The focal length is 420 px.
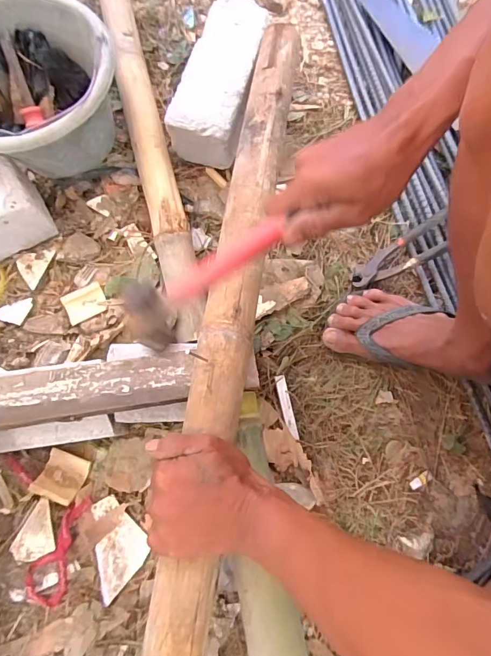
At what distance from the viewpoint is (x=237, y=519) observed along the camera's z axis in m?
0.40

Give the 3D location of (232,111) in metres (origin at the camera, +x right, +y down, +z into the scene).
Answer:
(-0.017, -0.325, 0.595)

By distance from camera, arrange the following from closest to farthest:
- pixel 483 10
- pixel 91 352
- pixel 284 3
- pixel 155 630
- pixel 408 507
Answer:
1. pixel 483 10
2. pixel 155 630
3. pixel 408 507
4. pixel 91 352
5. pixel 284 3

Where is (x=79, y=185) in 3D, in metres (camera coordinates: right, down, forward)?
(-0.267, -0.234, 0.671)

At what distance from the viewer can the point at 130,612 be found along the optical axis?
554 mm

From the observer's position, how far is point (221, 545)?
405 millimetres

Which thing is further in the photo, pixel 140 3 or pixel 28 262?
pixel 140 3

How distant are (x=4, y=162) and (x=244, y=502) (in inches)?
21.91

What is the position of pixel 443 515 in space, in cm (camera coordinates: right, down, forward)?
(25.5, 23.5, 54.4)

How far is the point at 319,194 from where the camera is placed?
0.33m

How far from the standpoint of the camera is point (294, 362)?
2.002 ft

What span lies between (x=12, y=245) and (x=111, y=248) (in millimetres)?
145

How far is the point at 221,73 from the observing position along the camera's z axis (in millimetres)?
603

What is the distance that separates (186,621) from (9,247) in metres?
0.56

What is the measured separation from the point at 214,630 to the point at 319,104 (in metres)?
0.79

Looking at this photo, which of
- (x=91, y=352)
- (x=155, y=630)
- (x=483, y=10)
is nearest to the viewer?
(x=483, y=10)

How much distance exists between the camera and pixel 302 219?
1.120 feet

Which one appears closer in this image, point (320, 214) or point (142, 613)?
point (320, 214)

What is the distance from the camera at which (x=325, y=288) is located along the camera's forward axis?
2.065 feet

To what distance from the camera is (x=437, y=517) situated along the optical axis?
54.3 centimetres

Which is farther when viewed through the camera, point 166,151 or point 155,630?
point 166,151

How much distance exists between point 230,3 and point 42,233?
18.85 inches

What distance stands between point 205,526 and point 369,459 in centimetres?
25.8
